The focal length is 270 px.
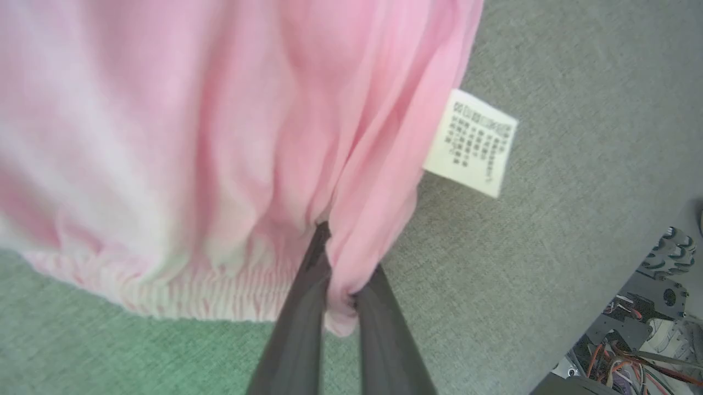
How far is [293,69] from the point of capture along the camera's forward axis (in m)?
0.08

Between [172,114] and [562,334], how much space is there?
174 mm

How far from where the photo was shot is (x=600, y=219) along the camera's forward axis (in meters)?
0.12

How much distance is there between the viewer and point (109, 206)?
7.6cm

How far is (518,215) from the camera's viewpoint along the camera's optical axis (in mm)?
110

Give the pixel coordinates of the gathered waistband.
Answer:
(219, 297)

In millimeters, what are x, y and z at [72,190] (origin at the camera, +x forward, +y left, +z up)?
(75, 81, 6)

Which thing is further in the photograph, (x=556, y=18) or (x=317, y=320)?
(x=556, y=18)

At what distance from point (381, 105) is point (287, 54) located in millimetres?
33

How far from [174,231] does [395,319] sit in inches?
2.69

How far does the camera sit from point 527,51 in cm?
11.4

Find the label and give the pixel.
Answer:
[472, 144]

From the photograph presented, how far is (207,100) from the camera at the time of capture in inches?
3.12

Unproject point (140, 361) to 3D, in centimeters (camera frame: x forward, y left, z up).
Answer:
(7.9, 6.5, -4.7)

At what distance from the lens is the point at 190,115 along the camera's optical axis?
0.257 ft

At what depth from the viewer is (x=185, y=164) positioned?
8.0 cm

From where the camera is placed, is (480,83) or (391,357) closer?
(391,357)

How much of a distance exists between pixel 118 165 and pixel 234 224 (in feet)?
0.12
